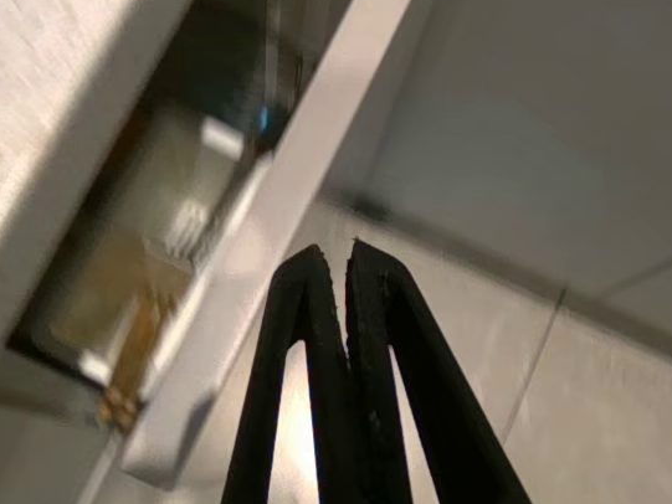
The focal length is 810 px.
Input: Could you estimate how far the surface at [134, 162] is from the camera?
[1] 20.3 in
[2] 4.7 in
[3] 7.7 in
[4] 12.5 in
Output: 1
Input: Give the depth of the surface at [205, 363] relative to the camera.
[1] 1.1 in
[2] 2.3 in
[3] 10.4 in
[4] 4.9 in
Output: 3
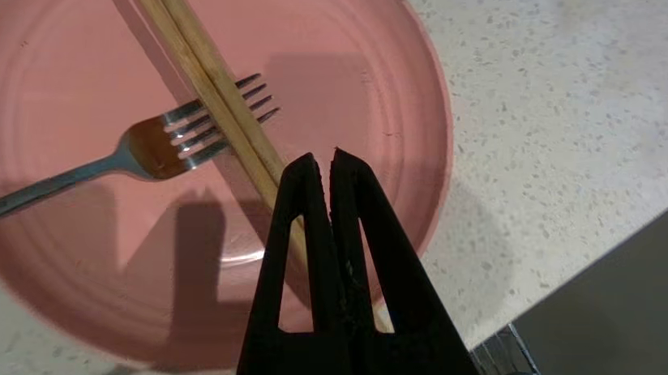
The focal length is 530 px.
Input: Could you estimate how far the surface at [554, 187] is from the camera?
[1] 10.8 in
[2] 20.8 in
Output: 1
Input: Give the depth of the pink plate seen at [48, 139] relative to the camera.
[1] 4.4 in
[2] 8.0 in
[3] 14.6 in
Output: 2
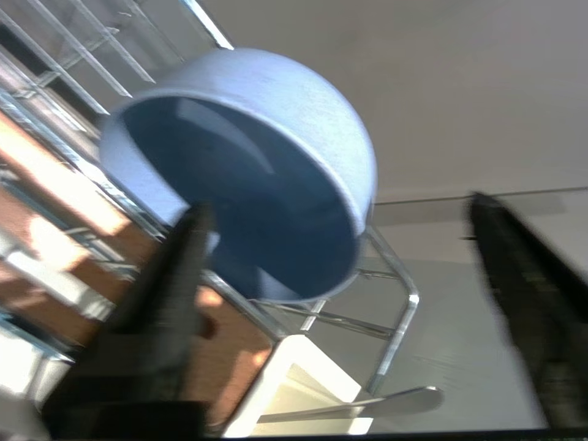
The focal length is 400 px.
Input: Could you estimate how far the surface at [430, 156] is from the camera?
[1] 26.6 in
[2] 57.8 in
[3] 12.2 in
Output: 3
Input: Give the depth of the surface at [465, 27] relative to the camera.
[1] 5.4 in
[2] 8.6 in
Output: 2
